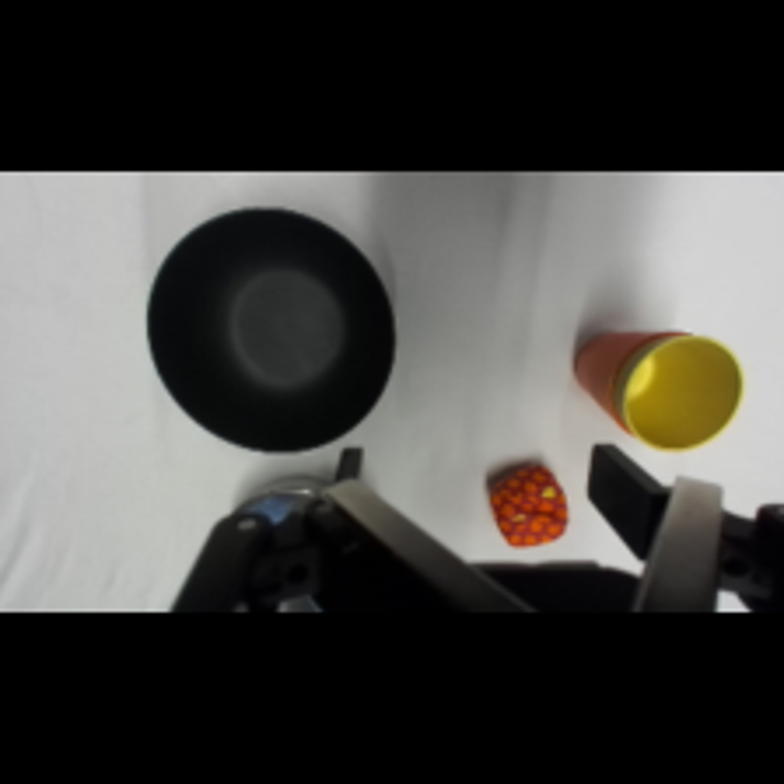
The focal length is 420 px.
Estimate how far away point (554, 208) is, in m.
0.34
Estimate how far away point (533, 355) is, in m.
0.37
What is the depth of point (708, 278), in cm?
36.1
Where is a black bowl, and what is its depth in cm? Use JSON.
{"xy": [271, 330], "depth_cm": 35.9}
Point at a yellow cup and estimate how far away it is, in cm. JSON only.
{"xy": [673, 393], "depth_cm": 32.5}
